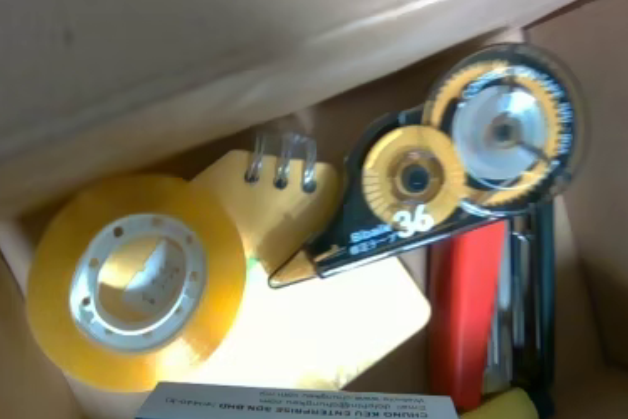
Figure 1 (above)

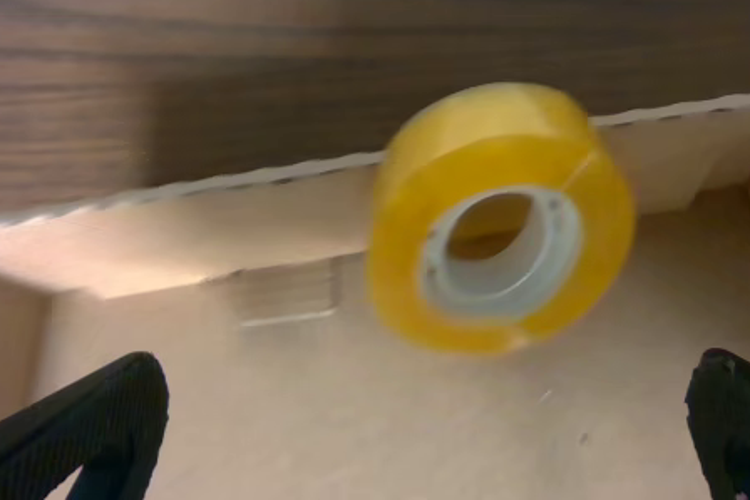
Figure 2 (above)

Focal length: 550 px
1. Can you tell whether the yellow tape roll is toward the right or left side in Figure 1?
left
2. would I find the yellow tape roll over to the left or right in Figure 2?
right
